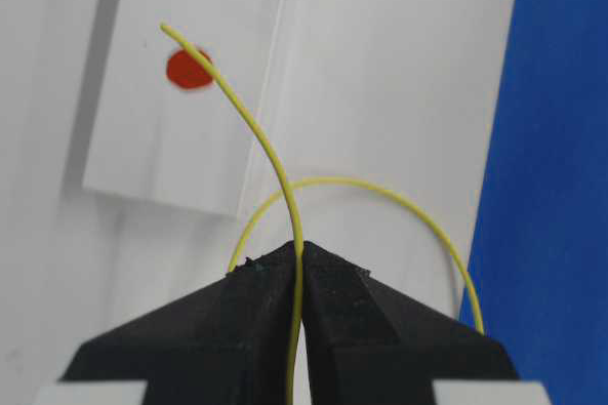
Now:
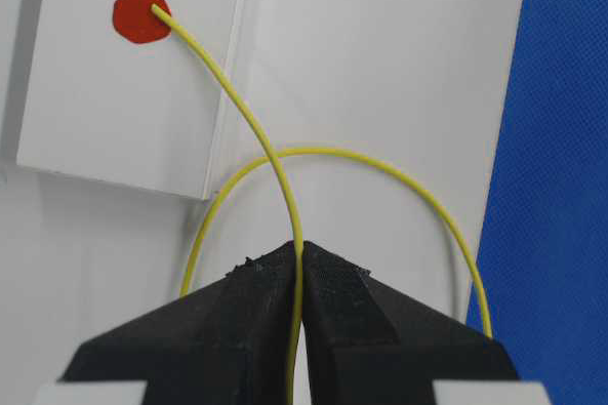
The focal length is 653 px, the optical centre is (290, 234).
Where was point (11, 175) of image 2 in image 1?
[74, 195]
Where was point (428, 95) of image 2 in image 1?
[428, 134]
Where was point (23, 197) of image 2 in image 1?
[82, 215]
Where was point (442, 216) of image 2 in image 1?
[440, 237]
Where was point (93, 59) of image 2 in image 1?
[149, 101]
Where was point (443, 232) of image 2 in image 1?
[441, 250]
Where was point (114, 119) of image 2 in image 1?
[165, 150]
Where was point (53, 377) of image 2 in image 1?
hidden
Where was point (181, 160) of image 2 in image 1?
[220, 185]
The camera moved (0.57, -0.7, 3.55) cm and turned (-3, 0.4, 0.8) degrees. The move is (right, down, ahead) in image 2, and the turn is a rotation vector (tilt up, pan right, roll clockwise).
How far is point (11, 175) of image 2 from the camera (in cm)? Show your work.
Match in image 1: (74, 195)
Lens distortion: small
With the camera's turn undone = (74, 195) rotated by (3, -0.4, -0.8) degrees = (67, 163)
Parallax in x = 67 − 11 = 56 px
Pixels from centre = 67 − 290 = -223 px
Depth = (focal length × move right − pixels from centre × move ahead) ÷ parallax = (653 × 0.57 − (-223) × 3.55) ÷ 56 = (372.21 − (-791.65)) ÷ 56 = 1163.86 ÷ 56 = 20.8 cm
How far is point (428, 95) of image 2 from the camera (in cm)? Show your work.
Match in image 1: (428, 134)
Lens distortion: small
With the camera's turn undone = (428, 134) rotated by (3, -0.4, -0.8) degrees = (423, 97)
Parallax in x = 423 − 428 = -5 px, too small to triangulate
Depth ≈ 21.3 cm
